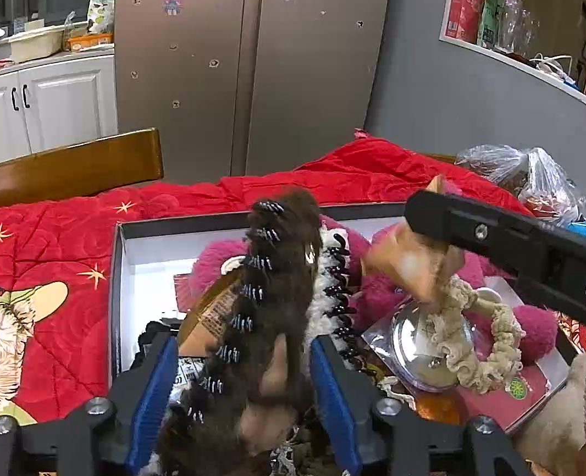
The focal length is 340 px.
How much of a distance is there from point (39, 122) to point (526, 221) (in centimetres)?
162.7

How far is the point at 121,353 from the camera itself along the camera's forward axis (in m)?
0.156

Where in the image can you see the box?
(122, 288)

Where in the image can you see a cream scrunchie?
(475, 339)

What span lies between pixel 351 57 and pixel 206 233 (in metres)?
1.076

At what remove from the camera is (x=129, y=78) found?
0.862 metres

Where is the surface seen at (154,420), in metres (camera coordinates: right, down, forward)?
(-0.035, 0.049, 0.075)

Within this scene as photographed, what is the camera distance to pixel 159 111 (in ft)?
3.166

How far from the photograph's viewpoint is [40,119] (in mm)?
1100

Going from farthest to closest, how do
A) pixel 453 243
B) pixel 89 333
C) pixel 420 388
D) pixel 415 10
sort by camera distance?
pixel 415 10 > pixel 89 333 > pixel 420 388 > pixel 453 243

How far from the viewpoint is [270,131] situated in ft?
3.759

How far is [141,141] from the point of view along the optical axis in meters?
0.397

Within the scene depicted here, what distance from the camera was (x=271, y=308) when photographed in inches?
3.98

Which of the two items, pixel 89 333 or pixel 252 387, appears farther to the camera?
pixel 89 333

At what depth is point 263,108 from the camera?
1082mm

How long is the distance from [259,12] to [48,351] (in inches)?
41.33

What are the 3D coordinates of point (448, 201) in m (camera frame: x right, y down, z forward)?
(0.062, -0.015, 0.123)

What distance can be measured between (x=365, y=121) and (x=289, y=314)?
134.6cm

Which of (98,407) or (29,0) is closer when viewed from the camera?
(98,407)
